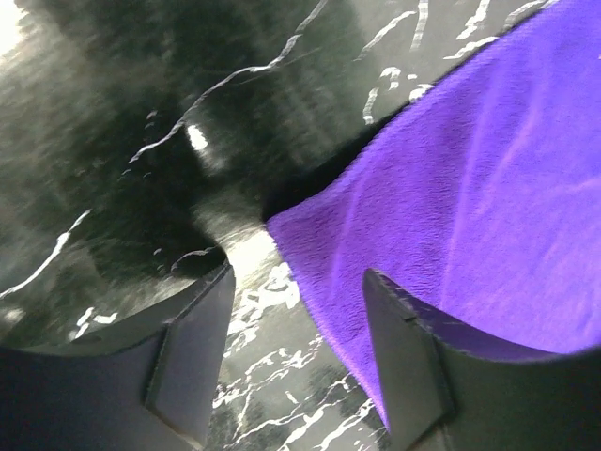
Input: Report the depth value at the spot at pixel (424, 128).
Output: About 16.2 centimeters.
Input: the depth at the spot at pixel (113, 263)?
Output: It's roughly 12.9 centimeters from the lens.
Input: The spot at pixel (497, 121) vs the spot at pixel (295, 422), which is nearer the lens?
Output: The spot at pixel (497, 121) is the nearer one.
Input: Quick check: how far is the spot at pixel (497, 121) from the spot at pixel (113, 263)?
Output: It comes to 18.4 centimeters.
Input: If I'm looking through this camera, how far away is the spot at pixel (210, 73)?
Output: That's 11.6 centimeters.
Input: What distance is the spot at pixel (579, 53) from the camera at?
Output: About 18.4 centimeters.
